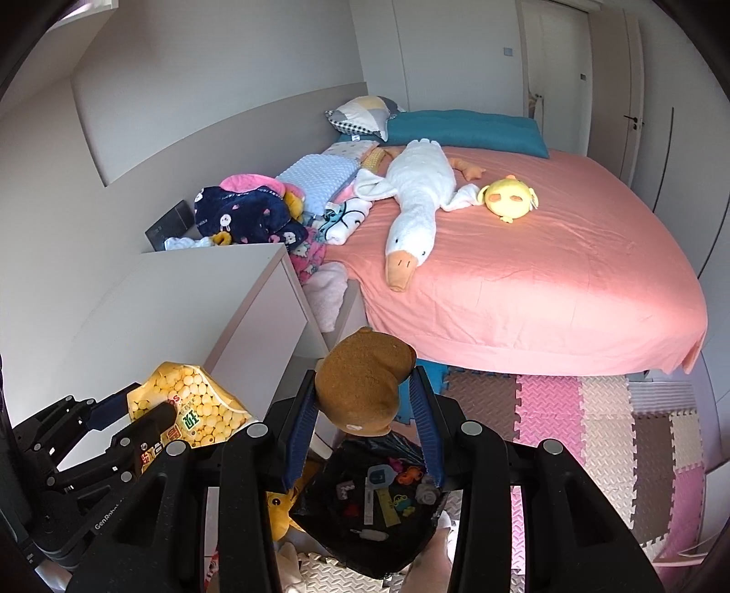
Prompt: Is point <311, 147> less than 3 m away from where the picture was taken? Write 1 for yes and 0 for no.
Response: 1

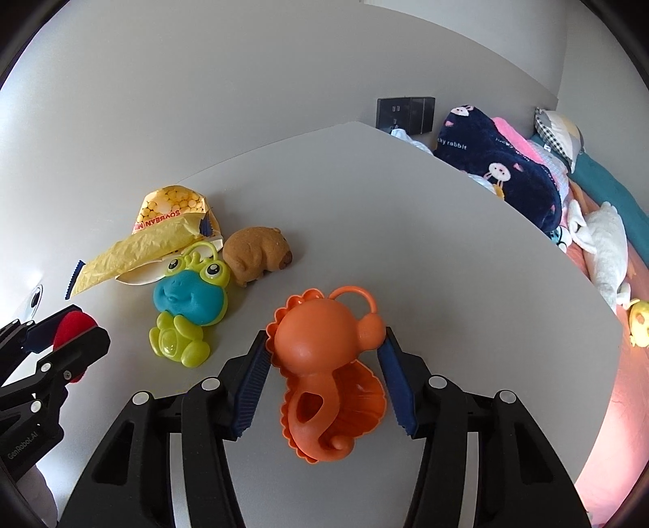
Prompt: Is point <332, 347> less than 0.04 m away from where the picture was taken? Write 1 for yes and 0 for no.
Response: 0

